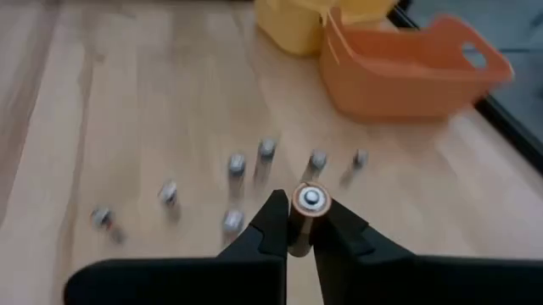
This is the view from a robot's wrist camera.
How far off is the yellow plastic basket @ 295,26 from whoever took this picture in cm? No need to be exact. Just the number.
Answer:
35
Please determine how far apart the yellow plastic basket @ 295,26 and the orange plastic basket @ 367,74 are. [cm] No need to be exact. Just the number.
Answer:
13
